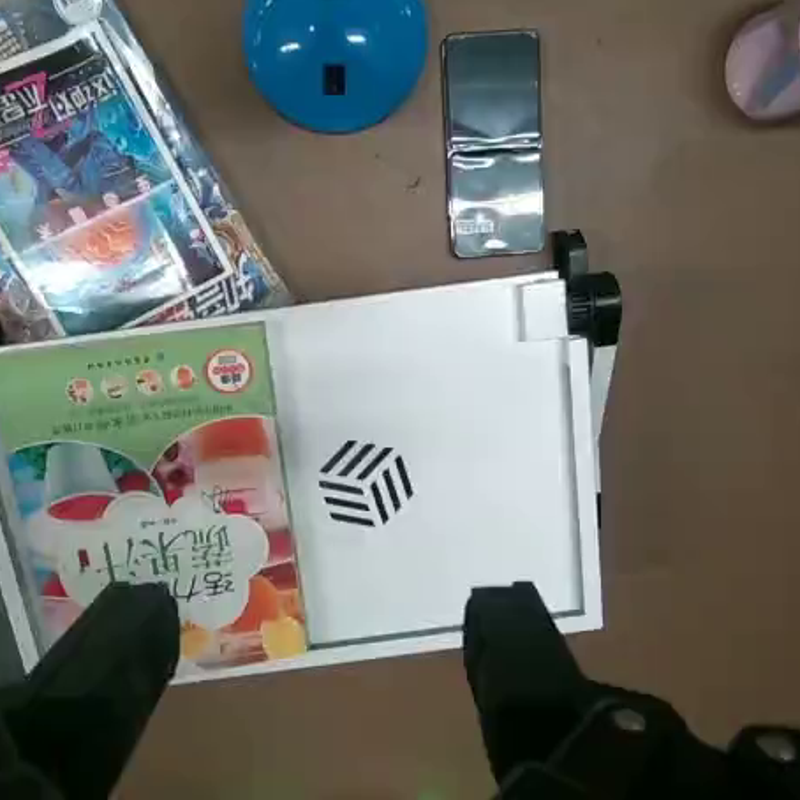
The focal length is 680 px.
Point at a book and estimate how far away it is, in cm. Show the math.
Location: (140, 474)
Edges: (11, 524), (285, 487)
Size in pixels = sqrt((285 - 11)^2 + (524 - 487)^2) = 276 px
Actual size ≈ 18.9 cm
Depth = focal length * actual size / size in pixels = 680 * 18.9 / 276 = 46.6 cm
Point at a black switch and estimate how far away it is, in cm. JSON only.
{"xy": [332, 73], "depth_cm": 49.0}
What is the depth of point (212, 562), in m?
0.470
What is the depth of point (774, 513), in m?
0.609
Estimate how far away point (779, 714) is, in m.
0.657
